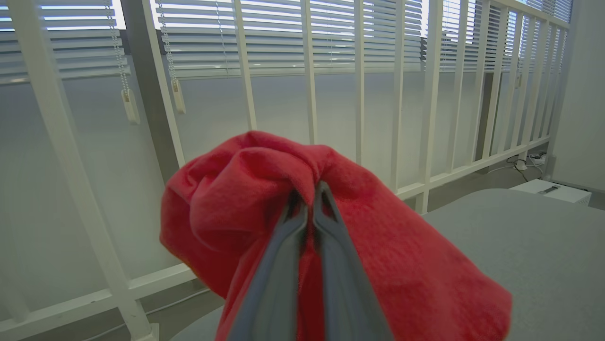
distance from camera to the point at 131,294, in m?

I'd estimate 0.565 metres.

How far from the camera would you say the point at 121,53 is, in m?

It's about 0.521 metres away.

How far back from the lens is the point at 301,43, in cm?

About 68.0 centimetres.

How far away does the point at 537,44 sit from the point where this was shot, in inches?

Around 52.3 inches.

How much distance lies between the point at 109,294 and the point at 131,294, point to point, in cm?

approx 4.9 centimetres

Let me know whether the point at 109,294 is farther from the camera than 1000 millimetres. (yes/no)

no

